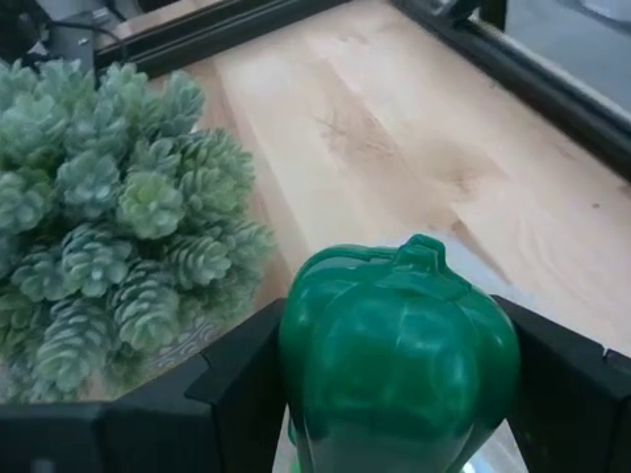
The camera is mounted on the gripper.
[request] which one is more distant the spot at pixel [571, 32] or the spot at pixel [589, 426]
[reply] spot at pixel [571, 32]
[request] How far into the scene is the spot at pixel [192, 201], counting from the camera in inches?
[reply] 6.1
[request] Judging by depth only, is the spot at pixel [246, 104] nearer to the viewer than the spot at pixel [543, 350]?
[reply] no
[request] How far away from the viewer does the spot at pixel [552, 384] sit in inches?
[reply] 2.8
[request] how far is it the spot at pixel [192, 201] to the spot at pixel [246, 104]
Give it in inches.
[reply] 9.8
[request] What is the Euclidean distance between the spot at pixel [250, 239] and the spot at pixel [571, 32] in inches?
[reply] 82.3
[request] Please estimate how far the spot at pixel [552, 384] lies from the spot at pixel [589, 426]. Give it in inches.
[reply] 0.4
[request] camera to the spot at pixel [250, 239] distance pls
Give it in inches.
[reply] 6.6
